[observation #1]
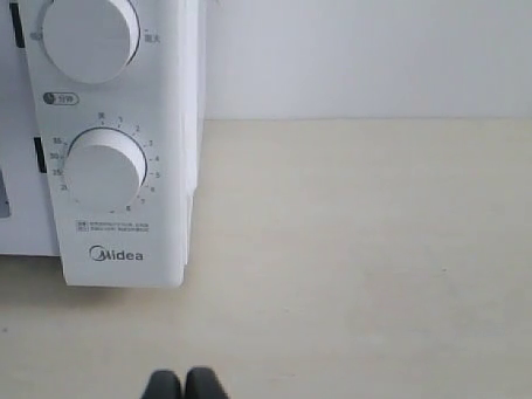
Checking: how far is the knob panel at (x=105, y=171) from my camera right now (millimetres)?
319 millimeters.
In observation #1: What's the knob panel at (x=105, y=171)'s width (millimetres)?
45 millimeters.
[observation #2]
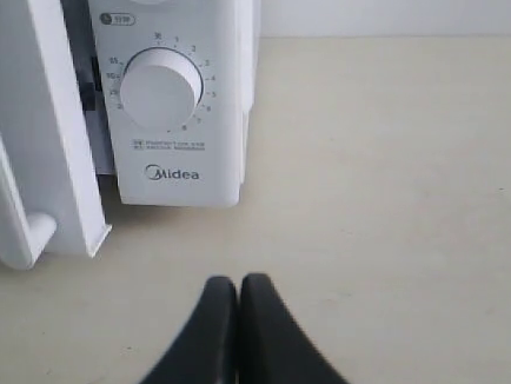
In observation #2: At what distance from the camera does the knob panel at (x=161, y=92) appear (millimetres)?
323 millimeters.
